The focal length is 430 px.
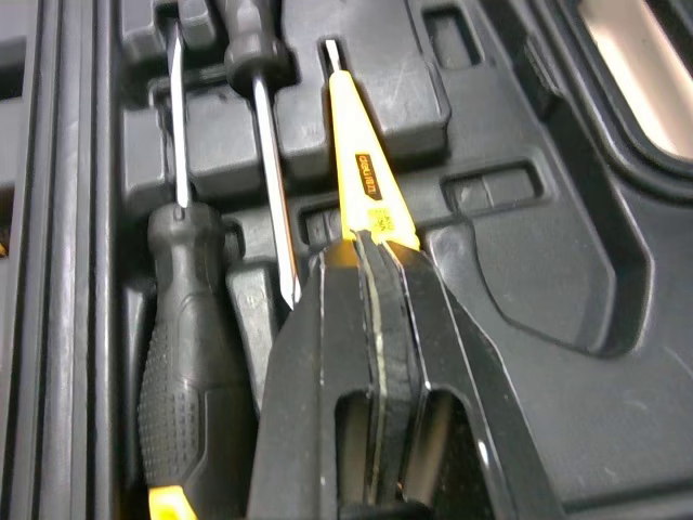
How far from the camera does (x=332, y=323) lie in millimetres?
63

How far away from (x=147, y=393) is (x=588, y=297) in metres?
0.106

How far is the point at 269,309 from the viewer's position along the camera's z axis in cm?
10.0

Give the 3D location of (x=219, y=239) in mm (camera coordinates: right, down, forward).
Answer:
(-34, -5, 112)

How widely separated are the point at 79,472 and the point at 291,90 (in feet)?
0.361

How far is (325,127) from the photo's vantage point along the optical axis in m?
0.118

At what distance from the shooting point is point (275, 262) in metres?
0.108

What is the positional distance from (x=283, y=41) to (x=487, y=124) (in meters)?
0.069

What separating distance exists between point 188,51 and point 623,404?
0.526 feet

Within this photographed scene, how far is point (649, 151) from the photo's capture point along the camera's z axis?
0.106 meters

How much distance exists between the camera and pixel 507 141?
12.4 cm

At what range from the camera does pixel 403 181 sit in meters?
0.123

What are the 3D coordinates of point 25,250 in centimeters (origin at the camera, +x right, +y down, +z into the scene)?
(-8.4, -0.2, 11.0)

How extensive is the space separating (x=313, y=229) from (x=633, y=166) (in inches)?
3.33

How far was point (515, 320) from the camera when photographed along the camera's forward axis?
103mm

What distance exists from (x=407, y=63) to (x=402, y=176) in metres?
0.034

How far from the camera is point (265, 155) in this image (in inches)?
4.59

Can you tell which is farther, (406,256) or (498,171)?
(498,171)

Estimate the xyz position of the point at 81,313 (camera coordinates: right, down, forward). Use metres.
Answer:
(-0.064, 0.013, 0.102)

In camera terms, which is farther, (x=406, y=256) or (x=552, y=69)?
(x=552, y=69)
